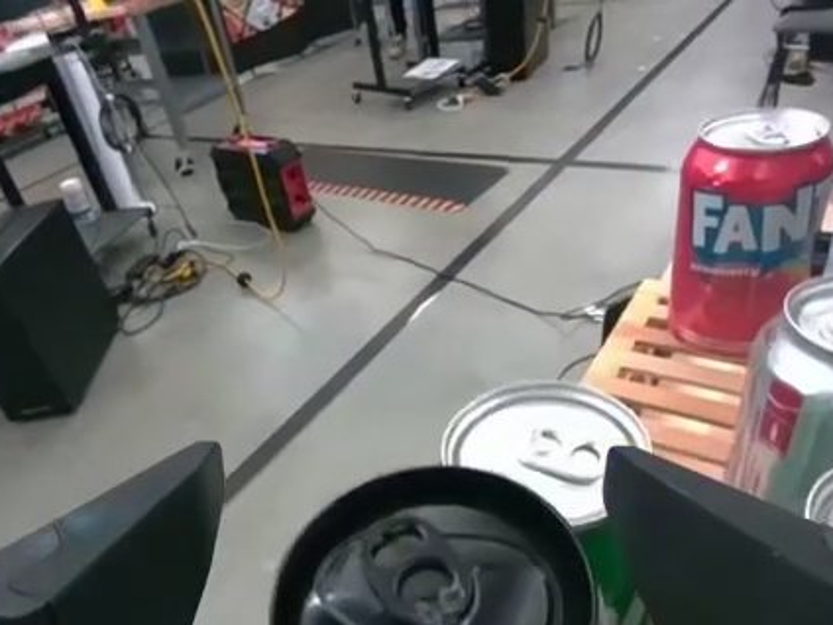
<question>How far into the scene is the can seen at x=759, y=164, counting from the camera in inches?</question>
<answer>11.3 inches.</answer>
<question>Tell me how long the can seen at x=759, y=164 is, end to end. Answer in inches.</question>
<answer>4.9 inches.</answer>
